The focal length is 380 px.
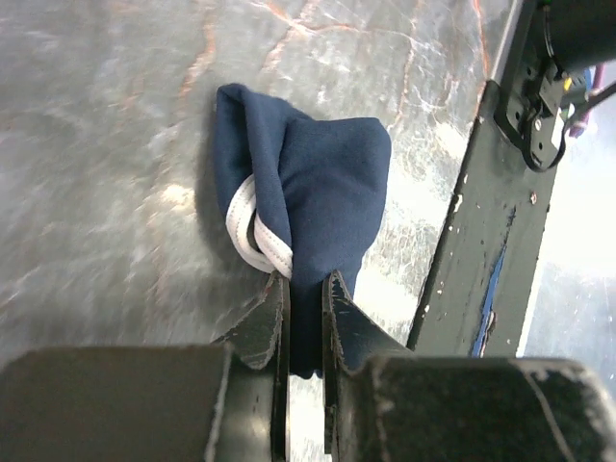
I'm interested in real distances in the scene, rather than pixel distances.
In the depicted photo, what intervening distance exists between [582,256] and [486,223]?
16.8cm

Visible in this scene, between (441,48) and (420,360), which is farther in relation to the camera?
(441,48)

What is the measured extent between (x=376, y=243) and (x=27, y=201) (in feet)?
0.49

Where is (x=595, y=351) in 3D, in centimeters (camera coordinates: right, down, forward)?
(28.5, 12.0, 37.7)

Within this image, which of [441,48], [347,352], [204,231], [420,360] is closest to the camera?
[420,360]

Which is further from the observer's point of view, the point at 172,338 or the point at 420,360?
the point at 172,338

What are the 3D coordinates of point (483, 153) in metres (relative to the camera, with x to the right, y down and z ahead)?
(0.118, -0.055, 0.260)

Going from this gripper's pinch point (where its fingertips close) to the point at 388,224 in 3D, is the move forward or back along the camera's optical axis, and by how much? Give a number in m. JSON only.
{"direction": "forward", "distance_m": 0.058}

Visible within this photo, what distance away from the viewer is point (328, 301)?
10.8cm

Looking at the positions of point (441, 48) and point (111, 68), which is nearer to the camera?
point (111, 68)

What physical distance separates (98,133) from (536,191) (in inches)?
11.96

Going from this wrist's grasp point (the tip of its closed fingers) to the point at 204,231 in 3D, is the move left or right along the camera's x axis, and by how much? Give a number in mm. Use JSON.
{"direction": "left", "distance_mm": 41}

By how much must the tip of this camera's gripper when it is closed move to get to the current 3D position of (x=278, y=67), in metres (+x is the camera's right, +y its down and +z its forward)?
(-0.014, -0.091, 0.016)

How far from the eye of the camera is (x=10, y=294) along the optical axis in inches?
4.41

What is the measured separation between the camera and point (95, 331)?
0.12 metres

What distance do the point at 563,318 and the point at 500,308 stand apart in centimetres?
11.0

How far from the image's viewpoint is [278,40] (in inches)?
6.49

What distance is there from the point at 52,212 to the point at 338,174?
0.319 feet

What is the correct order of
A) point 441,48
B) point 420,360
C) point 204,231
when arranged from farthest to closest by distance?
point 441,48 → point 204,231 → point 420,360

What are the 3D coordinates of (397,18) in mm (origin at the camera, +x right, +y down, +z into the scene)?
(47, -120, 209)

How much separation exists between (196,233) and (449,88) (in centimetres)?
18.5

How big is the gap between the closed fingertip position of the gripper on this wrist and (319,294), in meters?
0.02

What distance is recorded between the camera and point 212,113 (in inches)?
5.83

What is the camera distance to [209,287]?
0.15 meters

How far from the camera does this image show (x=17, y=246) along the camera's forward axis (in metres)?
0.11

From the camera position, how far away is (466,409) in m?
0.03

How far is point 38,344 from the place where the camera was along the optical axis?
4.57 inches
